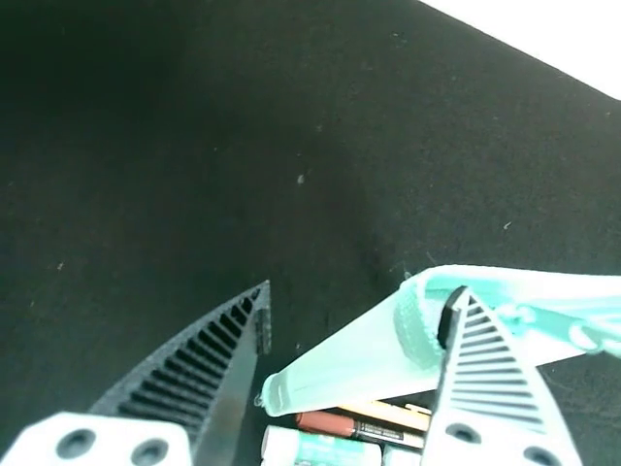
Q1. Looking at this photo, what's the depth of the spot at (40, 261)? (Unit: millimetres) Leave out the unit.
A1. 292

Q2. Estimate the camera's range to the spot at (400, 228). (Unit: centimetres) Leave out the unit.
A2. 32.6

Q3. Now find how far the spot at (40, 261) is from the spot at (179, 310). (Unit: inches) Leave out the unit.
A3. 3.8

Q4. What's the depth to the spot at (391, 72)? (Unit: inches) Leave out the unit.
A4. 13.6

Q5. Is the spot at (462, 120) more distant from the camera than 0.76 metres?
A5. no

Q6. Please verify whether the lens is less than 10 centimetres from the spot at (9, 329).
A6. no

